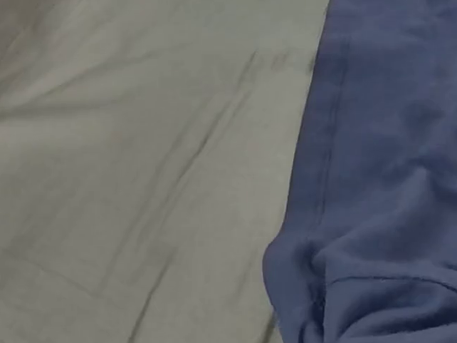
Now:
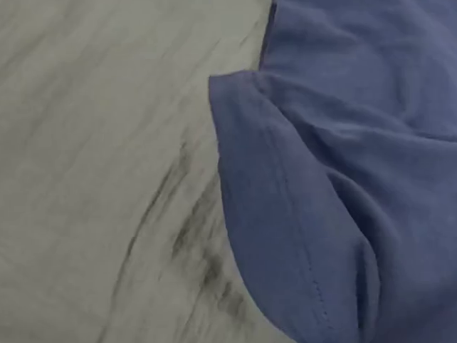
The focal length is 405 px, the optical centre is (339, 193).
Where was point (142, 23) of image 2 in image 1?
out of view
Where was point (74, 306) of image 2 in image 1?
[211, 92]
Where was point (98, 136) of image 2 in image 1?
[225, 12]
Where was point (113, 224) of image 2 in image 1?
[240, 52]
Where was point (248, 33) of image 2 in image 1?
out of view
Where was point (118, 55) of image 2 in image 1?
out of view
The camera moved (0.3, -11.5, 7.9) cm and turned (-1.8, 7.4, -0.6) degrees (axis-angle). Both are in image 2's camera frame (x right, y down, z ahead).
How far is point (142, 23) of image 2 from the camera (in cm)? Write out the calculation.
In image 1: out of view, so can't triangulate
Estimated depth ≈ 22.3 cm
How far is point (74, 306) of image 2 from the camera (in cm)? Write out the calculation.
In image 1: (211, 92)
Lens distortion: too large to triangulate
Estimated depth ≈ 13.9 cm
